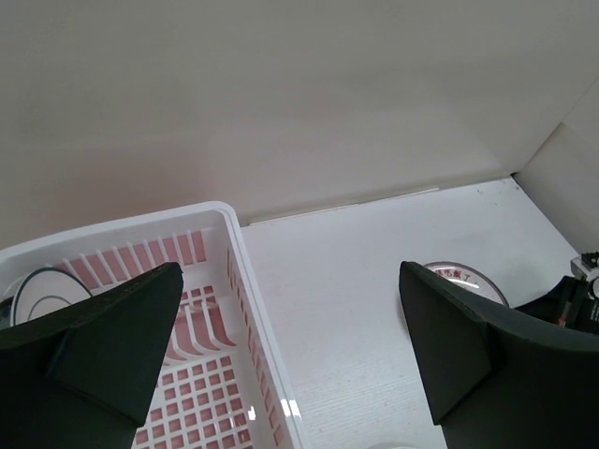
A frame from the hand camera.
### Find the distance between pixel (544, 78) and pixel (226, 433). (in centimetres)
It's about 75.5cm.

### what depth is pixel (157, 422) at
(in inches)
18.1in.

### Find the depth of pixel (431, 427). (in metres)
Looks like 0.507m.

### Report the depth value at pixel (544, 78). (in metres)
Looks like 0.630m.

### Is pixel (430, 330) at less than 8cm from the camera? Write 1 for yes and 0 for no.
0

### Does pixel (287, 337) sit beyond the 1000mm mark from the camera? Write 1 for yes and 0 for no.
0

